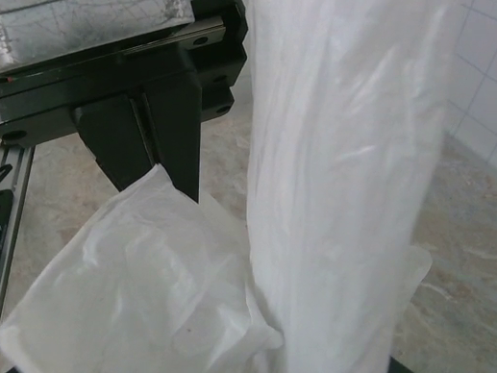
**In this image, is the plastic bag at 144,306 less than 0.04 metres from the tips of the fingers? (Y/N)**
Y

